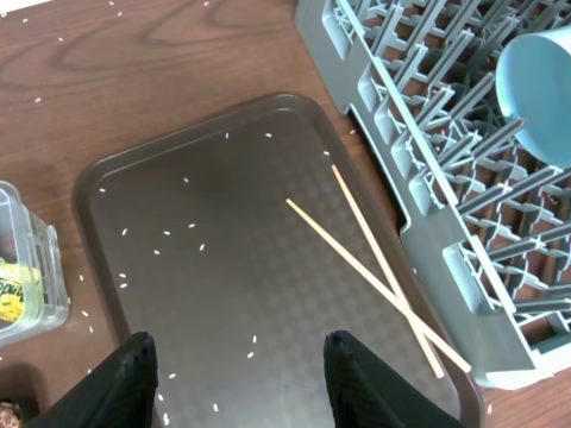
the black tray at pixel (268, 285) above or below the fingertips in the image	Above
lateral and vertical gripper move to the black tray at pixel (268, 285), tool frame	Right 2.8 centimetres / down 16.8 centimetres
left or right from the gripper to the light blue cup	Right
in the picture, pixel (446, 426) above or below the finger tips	Below
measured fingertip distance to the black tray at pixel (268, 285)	30.4 centimetres
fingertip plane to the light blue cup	25.8 centimetres
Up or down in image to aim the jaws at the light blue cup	Up
